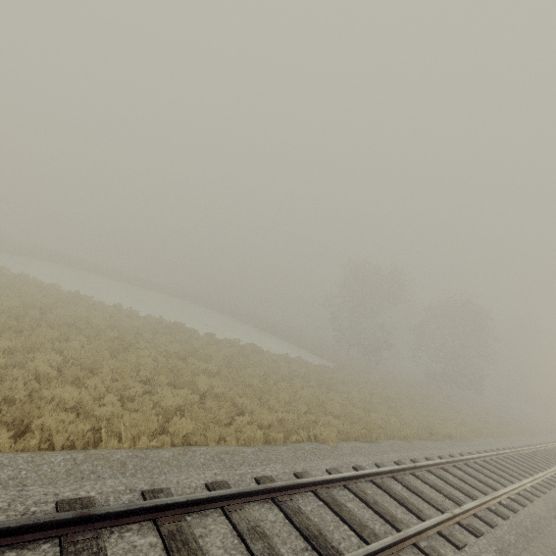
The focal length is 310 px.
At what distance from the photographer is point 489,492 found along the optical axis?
9.35 metres

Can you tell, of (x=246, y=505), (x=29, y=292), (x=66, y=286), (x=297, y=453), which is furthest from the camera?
(x=66, y=286)

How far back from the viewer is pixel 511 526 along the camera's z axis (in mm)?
7775

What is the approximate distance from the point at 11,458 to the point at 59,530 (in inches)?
71.2

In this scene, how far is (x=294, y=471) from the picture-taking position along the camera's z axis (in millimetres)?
6562

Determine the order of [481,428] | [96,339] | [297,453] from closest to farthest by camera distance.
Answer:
[297,453] < [96,339] < [481,428]

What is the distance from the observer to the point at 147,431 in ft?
21.5

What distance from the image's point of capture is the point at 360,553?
14.5ft

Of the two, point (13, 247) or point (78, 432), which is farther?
point (13, 247)

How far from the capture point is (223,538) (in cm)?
407

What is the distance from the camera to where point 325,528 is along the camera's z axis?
16.6 ft

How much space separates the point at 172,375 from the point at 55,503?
6.59 metres

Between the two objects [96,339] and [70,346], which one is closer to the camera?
[70,346]

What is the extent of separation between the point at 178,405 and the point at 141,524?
4815 mm

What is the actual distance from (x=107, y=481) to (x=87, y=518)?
1.11 m

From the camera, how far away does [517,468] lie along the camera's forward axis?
44.9ft

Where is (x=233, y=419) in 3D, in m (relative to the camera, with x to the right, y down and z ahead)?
(-1.39, 4.45, 9.55)

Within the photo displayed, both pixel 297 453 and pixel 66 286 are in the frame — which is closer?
pixel 297 453
